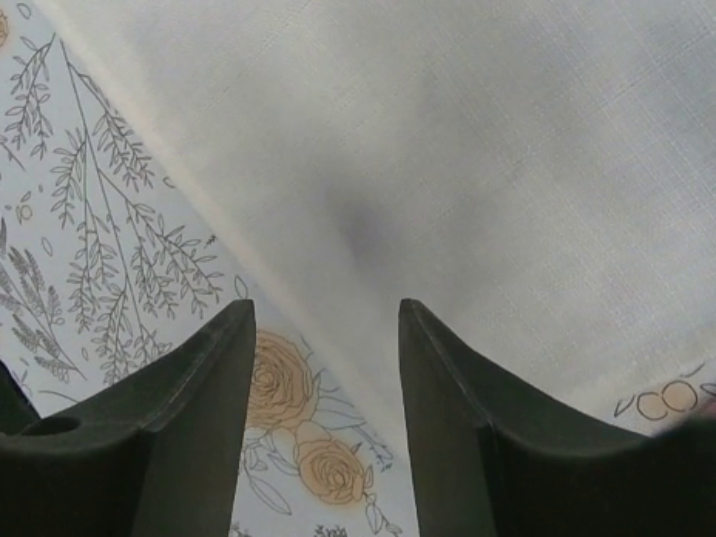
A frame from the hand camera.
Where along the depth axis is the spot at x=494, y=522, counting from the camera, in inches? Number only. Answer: 2.6
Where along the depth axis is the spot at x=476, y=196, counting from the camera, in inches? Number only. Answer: 7.2
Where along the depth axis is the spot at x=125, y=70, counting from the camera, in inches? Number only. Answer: 8.2
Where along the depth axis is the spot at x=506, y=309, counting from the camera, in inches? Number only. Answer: 7.5
